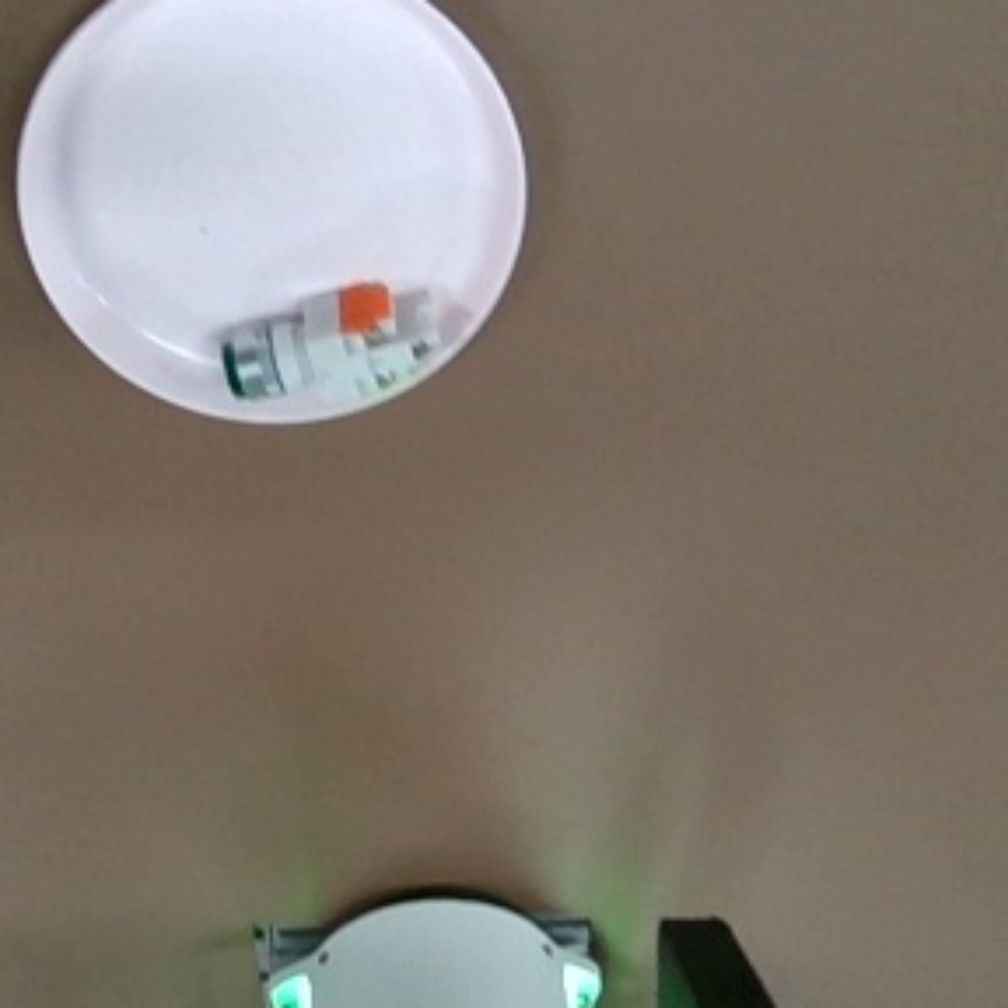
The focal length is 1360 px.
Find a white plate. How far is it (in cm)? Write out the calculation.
Position in the image: (264, 131)
Edges: (19, 187), (523, 187)
Span in pixels = 523 - 19 = 504 px
Real span: about 18.3 cm
Distance from the camera = focal length * real span / span in pixels = 1360 * 18.3 / 504 = 49.4 cm
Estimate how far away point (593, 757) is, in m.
0.680
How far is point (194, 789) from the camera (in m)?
0.685
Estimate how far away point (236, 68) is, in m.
0.478
